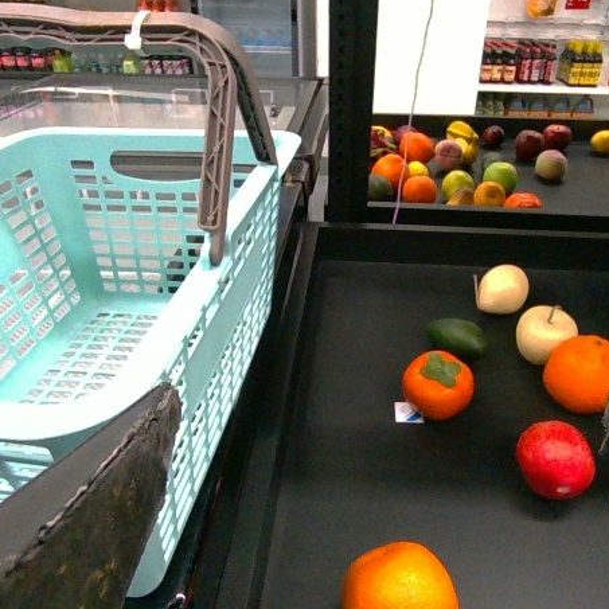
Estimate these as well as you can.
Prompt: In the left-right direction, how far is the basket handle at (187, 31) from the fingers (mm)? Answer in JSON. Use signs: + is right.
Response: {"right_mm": -93}

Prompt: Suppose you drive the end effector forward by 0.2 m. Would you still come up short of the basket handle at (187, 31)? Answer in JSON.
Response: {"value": true}

